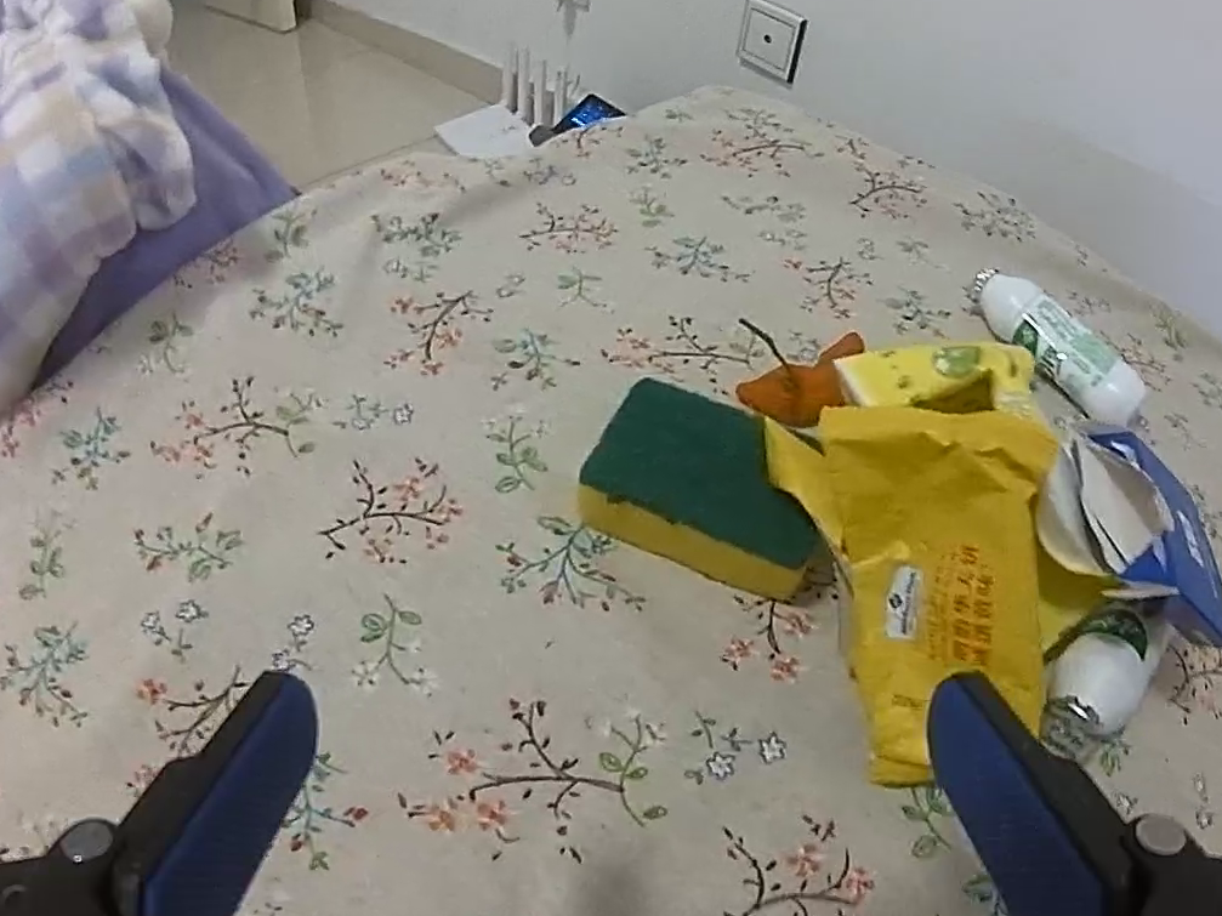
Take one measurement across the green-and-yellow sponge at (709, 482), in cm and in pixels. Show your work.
Real span ≈ 6.2 cm
Edge pixels: (677, 561), (740, 409)
Span in pixels = sqrt((740 - 677)^2 + (561 - 409)^2) = 165 px
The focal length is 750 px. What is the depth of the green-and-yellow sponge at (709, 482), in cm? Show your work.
Distance = focal length * real span / span in pixels = 750 * 6.2 / 165 = 28.2 cm
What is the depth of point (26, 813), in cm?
18.5
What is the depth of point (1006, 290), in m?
0.360
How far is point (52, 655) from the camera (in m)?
0.223
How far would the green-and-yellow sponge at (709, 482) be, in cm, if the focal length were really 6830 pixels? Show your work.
Distance = focal length * real span / span in pixels = 6830 * 6.2 / 165 = 256.6 cm
